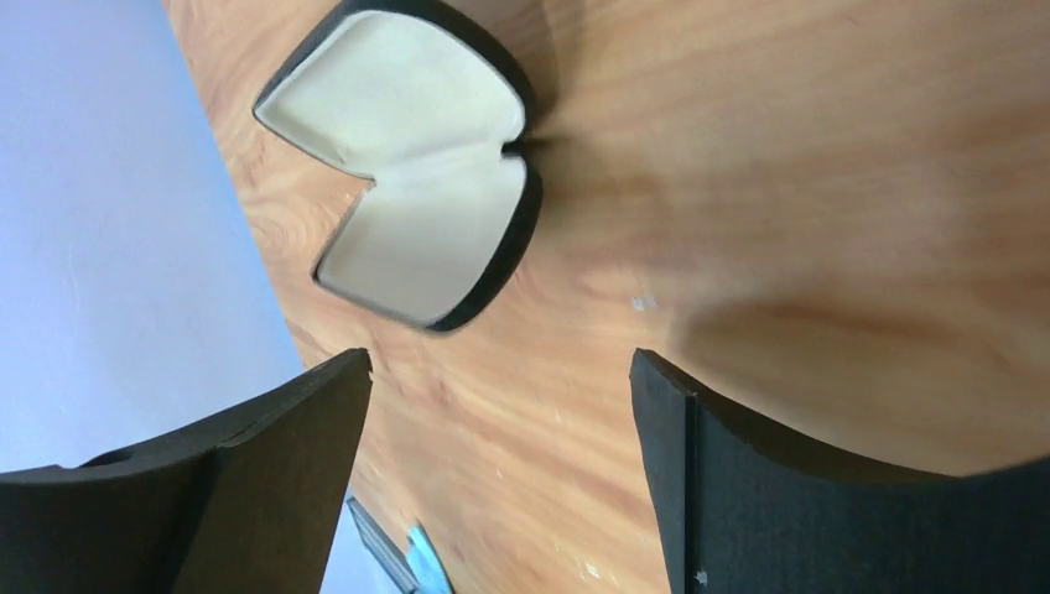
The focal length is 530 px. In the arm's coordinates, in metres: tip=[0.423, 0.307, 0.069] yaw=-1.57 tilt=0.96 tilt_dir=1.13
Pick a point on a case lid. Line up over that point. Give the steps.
Case lid: pixel (399, 93)
Where the gripper would land: (603, 317)
Error right in the image ≈ -0.065 m
Error up in the image ≈ 0.064 m
Image right, in the arm's axes = (cos(yaw), sin(yaw)) = (cos(-1.57), sin(-1.57)) = (0.001, -1.000)
Image up, in the arm's axes = (-sin(yaw), cos(yaw)) = (1.000, 0.001)
Move = error right × image right + error up × image up = -0.065 × (0.001, -1.000) + 0.064 × (1.000, 0.001) = (0.064, 0.065) m
New position = tip + move = (0.423, 0.307) + (0.064, 0.065) = (0.487, 0.372) m
Length of the move = √(0.064² + 0.065²) = 0.091 m
Lined up before the move (within 0.02 m)? 0.091 ≥ 0.02, so no
